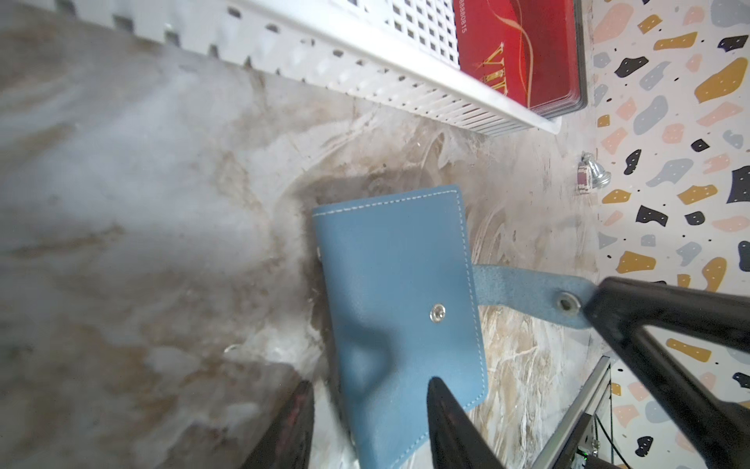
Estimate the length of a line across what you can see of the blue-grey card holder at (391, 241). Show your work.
True size ≈ 10.0 cm
Opposite edges: (385, 196), (425, 441)
Apparent size = √((425 - 385)² + (441 - 196)²) = 248 px
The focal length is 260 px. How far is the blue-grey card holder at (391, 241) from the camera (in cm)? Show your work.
Distance = focal length · true size / apparent size = 260 · 10.0 / 248 = 10.5 cm
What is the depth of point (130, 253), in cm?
6.8
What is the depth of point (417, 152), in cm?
14.5
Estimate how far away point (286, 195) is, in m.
0.096
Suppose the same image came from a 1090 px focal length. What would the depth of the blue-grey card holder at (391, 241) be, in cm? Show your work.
Distance = focal length · true size / apparent size = 1090 · 10.0 / 248 = 44.0 cm
